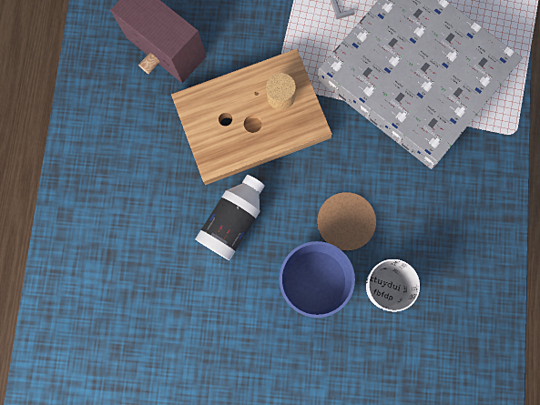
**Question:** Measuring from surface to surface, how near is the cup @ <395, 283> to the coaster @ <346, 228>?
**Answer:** 1.5 inches

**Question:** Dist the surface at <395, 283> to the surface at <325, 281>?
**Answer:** 3.9 inches

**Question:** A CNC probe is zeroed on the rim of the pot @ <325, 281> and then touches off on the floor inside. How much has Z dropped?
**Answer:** 2.2 inches

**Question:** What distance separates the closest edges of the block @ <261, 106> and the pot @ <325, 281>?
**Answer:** 5.5 inches

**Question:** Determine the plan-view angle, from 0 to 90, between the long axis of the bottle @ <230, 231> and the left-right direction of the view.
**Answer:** 59 deg

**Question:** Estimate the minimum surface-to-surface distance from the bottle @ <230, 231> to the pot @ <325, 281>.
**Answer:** 2.7 inches

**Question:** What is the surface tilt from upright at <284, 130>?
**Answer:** 90 deg

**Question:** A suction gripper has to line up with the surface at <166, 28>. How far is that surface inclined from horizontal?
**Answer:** 0 deg

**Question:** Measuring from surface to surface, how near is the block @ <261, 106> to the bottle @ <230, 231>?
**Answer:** 0.5 inches

